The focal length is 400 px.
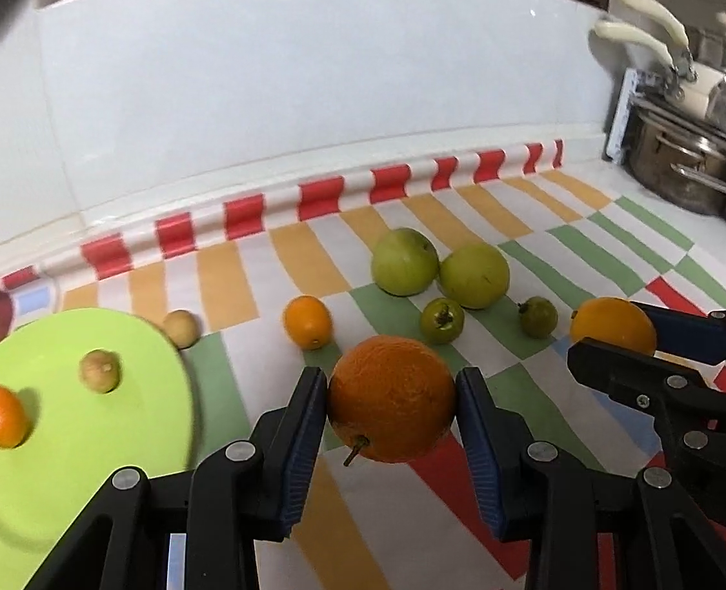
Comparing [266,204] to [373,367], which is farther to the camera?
[266,204]

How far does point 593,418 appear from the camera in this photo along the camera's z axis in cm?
21.1

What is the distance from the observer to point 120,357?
0.764 ft

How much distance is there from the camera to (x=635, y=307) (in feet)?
0.449

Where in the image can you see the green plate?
(73, 471)

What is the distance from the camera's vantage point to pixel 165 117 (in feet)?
0.920

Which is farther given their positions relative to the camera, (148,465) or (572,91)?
(572,91)

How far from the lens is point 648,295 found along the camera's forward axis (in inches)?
11.63

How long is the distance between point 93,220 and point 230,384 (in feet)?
0.707

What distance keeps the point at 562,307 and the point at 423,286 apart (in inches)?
4.57

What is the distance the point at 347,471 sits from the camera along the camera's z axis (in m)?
0.196

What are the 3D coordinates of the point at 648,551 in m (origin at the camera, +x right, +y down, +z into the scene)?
(0.050, 0.047, 0.046)

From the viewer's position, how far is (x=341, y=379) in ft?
0.379

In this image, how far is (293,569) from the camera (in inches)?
6.07

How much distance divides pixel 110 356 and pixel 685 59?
2.470ft

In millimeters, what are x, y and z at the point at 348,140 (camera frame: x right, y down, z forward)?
(-16, -153, 374)

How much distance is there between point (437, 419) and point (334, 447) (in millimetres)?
113

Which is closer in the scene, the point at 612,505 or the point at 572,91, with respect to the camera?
the point at 612,505
